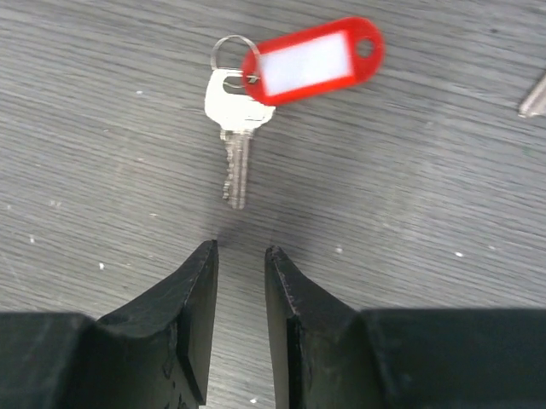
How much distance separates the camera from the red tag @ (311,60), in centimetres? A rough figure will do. 13 centimetres
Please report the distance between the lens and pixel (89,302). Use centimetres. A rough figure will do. 17 centimetres
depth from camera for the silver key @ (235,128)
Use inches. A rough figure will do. 5 inches
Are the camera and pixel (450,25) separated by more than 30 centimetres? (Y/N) N
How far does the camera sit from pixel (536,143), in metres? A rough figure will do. 0.13 metres
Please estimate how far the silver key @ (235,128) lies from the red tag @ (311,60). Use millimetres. 36 millimetres
